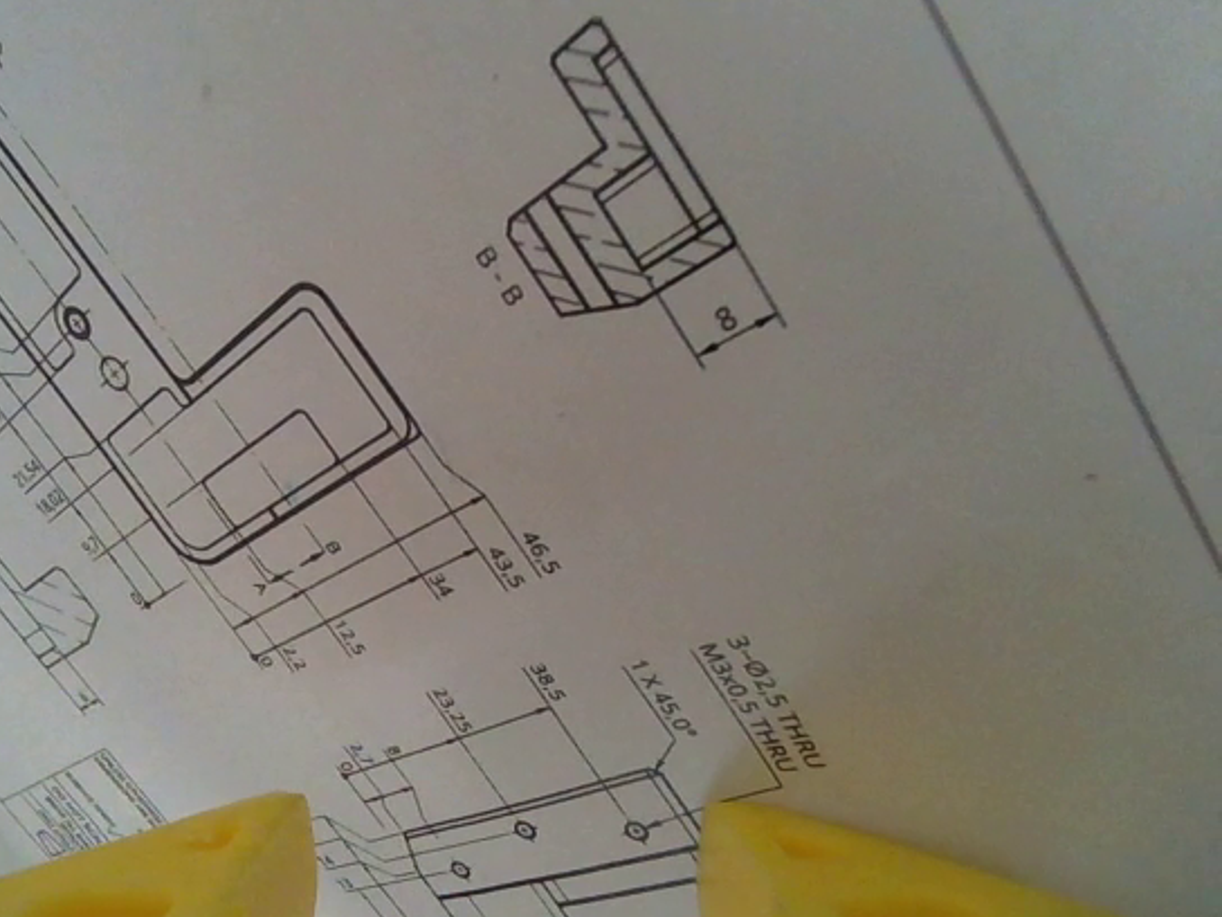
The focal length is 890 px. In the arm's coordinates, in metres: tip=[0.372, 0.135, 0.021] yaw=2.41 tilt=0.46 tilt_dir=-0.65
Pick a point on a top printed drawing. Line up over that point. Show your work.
Top printed drawing: pixel (459, 291)
Spot straight below the gripper: (542, 787)
Gap right in the image ≈ -0.008 m
Gap up in the image ≈ 0.056 m
Image right, in the arm's axes = (cos(yaw), sin(yaw)) = (cos(2.41), sin(2.41)) = (-0.744, 0.668)
Image up, in the arm's axes = (-sin(yaw), cos(yaw)) = (-0.668, -0.744)
Move = gap right × image right + gap up × image up = -0.008 × (-0.744, 0.668) + 0.056 × (-0.668, -0.744) = (-0.031, -0.047) m
Target = tip + move = (0.372, 0.135) + (-0.031, -0.047) = (0.341, 0.088) m
Length of the move = √((-0.031)² + (-0.047)²) = 0.056 m
Lined up already (within 0.02 m)? 0.056 ≥ 0.02, so no
